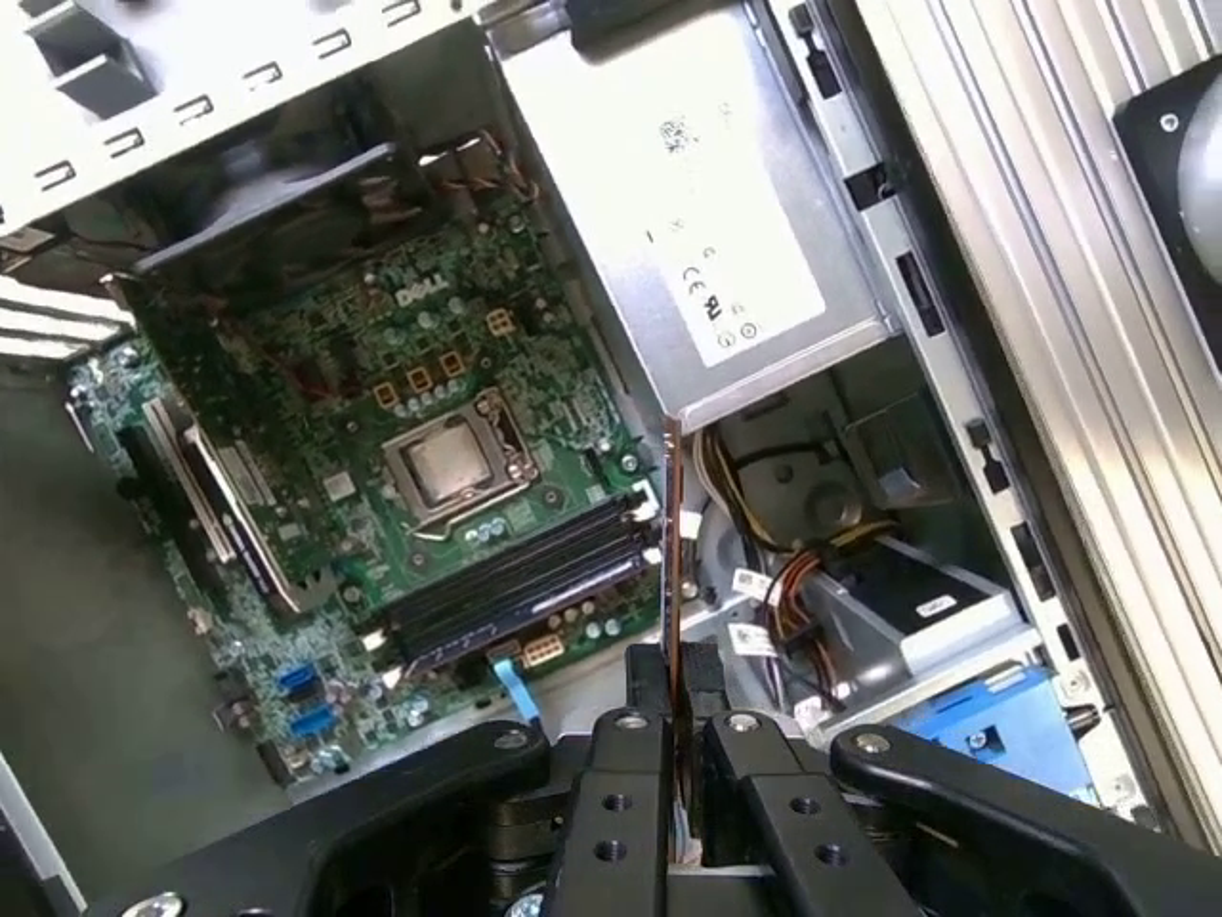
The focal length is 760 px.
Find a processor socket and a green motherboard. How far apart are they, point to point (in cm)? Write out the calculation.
Processor socket: at (461, 463), depth ≈ 38.0 cm
Green motherboard: at (405, 419), depth ≈ 38.1 cm
Difference across the image ≈ 3.6 cm
Depth difference = 38.1 - 38.0 = 0.1 cm
Total distance = √(difference across the image² + depth difference²) = √(3.6² + 0.1²) = 3.6 cm
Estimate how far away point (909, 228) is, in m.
0.228
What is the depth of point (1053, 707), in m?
0.241
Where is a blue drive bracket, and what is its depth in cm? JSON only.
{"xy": [1007, 725], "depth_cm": 24.1}
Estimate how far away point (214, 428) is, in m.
0.318
